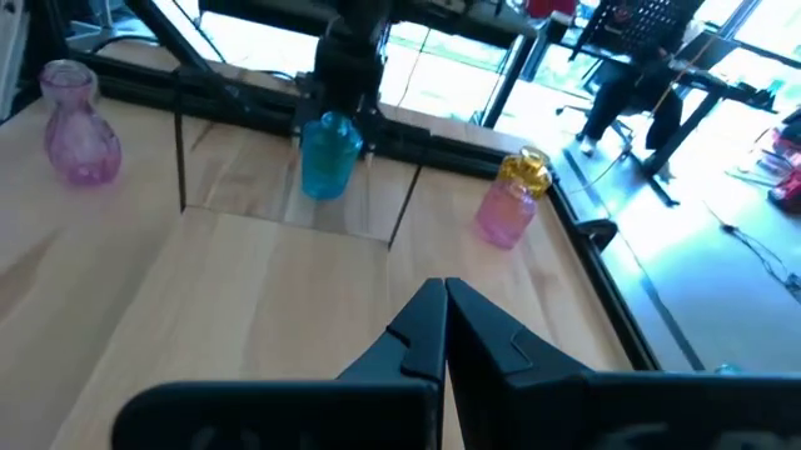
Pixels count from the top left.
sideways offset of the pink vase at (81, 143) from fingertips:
32 centimetres left
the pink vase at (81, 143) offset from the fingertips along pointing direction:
29 centimetres
